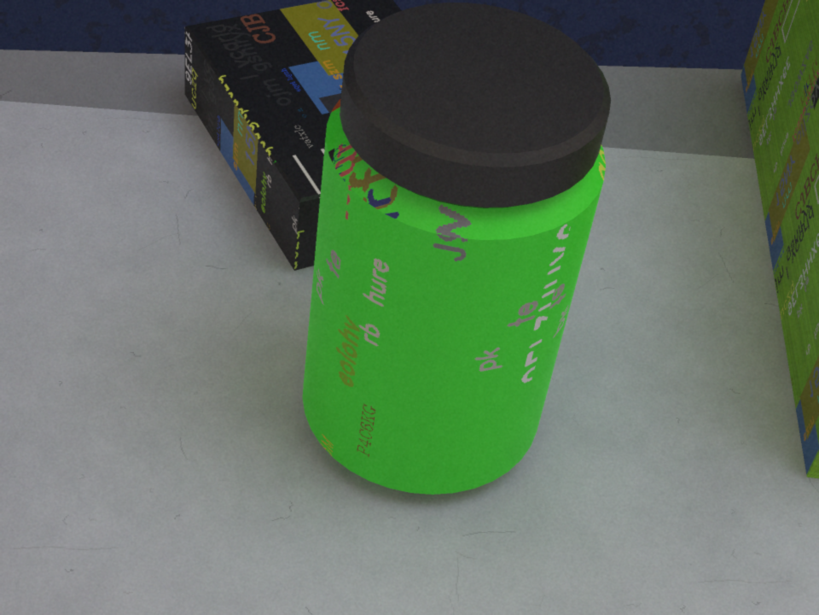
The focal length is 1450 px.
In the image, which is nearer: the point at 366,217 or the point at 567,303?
the point at 366,217

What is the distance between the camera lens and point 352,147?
31.7cm

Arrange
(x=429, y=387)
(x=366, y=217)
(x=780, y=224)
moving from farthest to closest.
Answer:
(x=780, y=224), (x=429, y=387), (x=366, y=217)

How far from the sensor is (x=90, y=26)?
2.563 feet

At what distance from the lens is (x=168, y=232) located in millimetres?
440

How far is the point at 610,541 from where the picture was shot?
14.79 inches

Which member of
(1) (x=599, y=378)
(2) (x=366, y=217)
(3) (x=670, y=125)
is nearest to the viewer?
(2) (x=366, y=217)

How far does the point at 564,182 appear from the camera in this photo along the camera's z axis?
12.29 inches

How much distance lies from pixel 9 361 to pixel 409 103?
5.96 inches

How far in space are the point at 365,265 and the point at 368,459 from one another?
0.063m

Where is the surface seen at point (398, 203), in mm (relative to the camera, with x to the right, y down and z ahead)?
(-2, -22, 313)

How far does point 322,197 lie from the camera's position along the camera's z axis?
33.9 centimetres

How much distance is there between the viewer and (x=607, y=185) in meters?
0.480

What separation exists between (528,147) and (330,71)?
169 mm

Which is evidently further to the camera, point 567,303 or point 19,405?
point 19,405

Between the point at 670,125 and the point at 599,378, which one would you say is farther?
the point at 670,125

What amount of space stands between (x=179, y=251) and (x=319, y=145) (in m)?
0.052

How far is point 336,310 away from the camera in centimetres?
34.5

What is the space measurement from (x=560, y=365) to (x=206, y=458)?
0.107 metres

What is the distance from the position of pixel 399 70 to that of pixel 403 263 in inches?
1.66

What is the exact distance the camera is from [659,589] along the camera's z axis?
367 mm

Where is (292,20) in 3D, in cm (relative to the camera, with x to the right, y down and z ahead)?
(-3.8, -9.4, 47.7)

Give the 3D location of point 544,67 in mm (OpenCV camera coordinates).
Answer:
(30, -53, 324)
